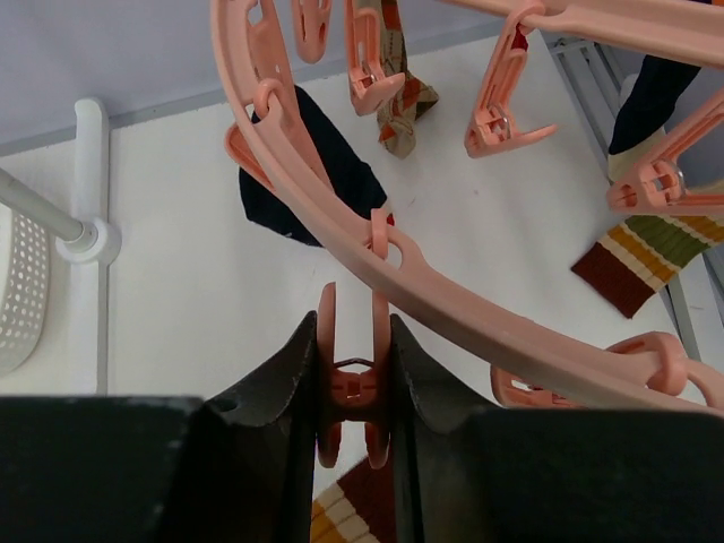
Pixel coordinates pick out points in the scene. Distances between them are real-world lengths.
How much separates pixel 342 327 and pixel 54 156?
0.422 metres

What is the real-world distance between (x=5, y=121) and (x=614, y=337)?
73.7 cm

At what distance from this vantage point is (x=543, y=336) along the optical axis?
0.256ft

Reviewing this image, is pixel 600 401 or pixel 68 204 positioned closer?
pixel 600 401

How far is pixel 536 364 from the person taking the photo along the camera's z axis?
77mm

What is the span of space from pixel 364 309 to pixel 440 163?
0.613 ft

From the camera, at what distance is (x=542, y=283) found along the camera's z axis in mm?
446

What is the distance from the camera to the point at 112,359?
455 millimetres

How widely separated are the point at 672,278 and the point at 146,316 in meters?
0.534

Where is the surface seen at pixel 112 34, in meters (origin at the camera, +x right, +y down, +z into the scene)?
(-0.269, -0.253, 0.468)

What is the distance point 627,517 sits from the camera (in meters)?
0.029

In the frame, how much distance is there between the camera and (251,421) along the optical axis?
6.4 centimetres

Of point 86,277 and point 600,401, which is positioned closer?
point 600,401

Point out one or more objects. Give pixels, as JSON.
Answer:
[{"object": "ring", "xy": [453, 294]}]

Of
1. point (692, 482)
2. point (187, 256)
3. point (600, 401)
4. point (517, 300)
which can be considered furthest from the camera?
point (187, 256)

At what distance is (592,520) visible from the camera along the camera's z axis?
0.029m

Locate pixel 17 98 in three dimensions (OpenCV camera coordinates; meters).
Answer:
(-0.407, -0.203, 0.516)

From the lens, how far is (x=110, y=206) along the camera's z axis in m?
0.514
